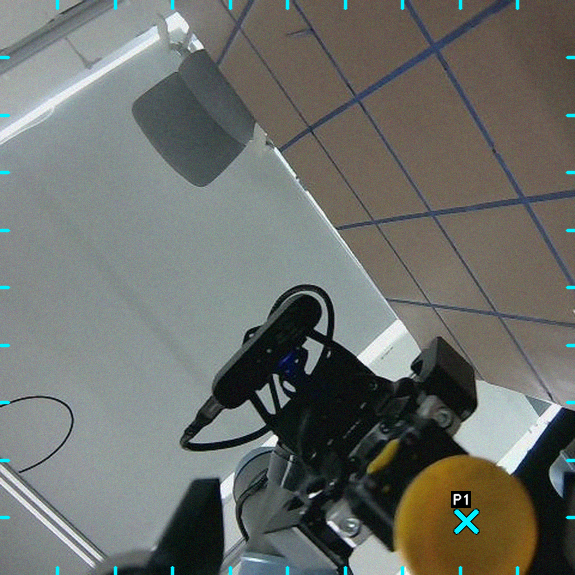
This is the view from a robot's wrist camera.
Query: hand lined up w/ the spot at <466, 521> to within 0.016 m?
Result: no
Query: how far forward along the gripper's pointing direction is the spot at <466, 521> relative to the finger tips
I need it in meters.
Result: 0.023 m ahead.
